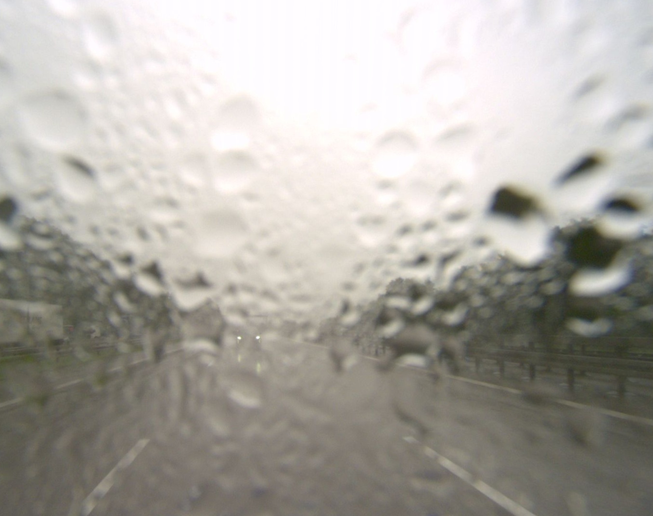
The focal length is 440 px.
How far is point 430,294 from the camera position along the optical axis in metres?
80.5

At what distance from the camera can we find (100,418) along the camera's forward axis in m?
7.35

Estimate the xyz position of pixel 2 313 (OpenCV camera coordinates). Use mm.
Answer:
(-21051, 3404, 24773)

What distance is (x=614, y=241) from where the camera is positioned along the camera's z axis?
43.9 m

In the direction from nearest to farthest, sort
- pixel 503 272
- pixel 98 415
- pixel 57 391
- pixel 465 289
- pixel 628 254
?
pixel 98 415, pixel 57 391, pixel 628 254, pixel 503 272, pixel 465 289

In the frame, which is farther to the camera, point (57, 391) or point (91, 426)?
point (57, 391)

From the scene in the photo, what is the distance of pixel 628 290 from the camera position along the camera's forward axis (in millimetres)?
41702

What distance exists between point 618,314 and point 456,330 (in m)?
27.1

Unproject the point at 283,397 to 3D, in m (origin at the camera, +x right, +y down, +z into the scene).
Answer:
(-1.04, 3.29, 9.89)

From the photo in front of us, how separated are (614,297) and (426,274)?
132 feet

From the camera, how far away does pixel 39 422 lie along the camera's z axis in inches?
269

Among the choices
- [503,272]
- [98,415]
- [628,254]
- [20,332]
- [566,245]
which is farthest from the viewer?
[503,272]

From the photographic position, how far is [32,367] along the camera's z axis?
16.1 metres

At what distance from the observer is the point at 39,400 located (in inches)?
371

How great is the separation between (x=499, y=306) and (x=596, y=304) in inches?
543

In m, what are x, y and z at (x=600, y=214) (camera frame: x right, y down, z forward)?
(24.63, -3.37, 48.08)

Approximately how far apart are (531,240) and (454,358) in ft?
136

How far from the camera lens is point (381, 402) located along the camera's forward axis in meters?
9.06

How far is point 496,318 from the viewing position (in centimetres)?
5859

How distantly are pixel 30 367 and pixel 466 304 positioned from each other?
55823 mm

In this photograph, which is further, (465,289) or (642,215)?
(465,289)

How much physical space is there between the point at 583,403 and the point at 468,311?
2198 inches

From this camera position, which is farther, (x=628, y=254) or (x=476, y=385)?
(x=628, y=254)
